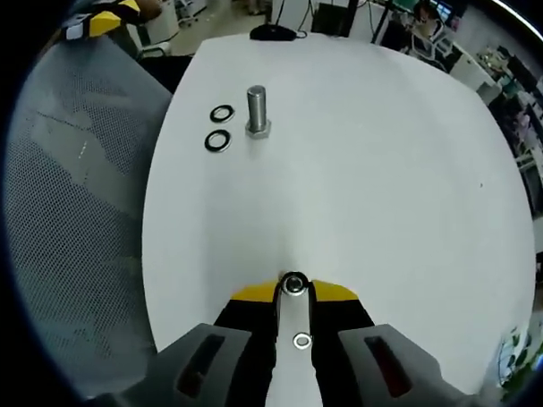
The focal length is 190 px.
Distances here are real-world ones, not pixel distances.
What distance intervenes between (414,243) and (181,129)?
0.357 metres

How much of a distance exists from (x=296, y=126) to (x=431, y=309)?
0.318 m

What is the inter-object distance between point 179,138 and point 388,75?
0.455 meters

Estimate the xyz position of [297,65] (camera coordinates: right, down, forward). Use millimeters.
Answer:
(44, -265, 292)

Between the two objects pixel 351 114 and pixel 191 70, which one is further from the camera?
pixel 191 70

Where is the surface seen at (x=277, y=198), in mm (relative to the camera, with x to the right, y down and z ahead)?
(7, -6, 206)

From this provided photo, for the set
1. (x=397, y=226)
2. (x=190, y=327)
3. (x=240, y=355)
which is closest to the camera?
(x=240, y=355)

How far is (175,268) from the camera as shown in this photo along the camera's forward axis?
7.13 inches

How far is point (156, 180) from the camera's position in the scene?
0.705 feet

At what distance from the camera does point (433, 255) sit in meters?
0.180

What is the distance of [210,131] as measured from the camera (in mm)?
237

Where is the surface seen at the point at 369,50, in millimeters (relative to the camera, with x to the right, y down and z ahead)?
(261, -430, 346)

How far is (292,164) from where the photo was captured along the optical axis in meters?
0.220

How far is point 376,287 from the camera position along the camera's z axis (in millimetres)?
173

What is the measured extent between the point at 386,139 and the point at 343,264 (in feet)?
0.642

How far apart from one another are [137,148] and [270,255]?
9.74 inches

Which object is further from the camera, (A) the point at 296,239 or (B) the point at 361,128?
(B) the point at 361,128

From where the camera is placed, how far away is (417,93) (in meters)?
0.290

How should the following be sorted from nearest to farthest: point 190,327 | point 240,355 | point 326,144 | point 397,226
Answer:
point 240,355
point 190,327
point 397,226
point 326,144

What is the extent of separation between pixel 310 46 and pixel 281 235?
43.8 centimetres

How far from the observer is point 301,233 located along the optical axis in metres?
0.194

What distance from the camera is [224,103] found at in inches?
10.07

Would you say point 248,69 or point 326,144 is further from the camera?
point 248,69
